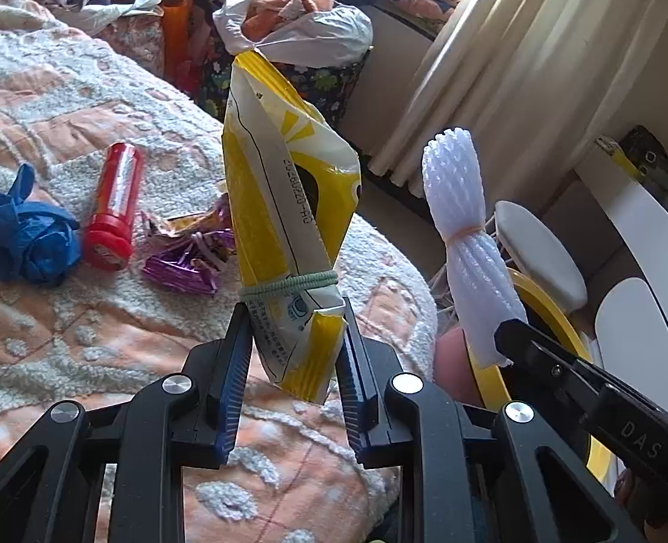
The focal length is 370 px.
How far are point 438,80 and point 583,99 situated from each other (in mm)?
542

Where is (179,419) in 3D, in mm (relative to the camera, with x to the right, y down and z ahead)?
(-33, 34, 72)

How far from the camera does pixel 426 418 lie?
0.244ft

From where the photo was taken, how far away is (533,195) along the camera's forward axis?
4.171 feet

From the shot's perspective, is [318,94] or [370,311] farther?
[318,94]

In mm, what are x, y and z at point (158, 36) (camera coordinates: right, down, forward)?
(-632, -863, 1064)

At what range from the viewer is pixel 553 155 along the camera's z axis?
45.03 inches

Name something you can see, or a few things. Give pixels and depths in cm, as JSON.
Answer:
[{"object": "yellow pouch", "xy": [287, 217], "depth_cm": 11.1}]

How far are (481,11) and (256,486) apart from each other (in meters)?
1.31

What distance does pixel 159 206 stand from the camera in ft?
0.82

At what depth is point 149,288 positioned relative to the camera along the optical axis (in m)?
0.21

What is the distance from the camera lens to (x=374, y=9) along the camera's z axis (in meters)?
1.14

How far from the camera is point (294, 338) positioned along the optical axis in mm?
104

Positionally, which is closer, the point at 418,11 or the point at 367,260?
the point at 367,260

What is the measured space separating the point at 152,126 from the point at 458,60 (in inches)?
43.63

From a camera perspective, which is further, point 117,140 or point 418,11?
point 418,11

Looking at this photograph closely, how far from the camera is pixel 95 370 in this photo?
15.7 centimetres

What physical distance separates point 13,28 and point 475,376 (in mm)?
683
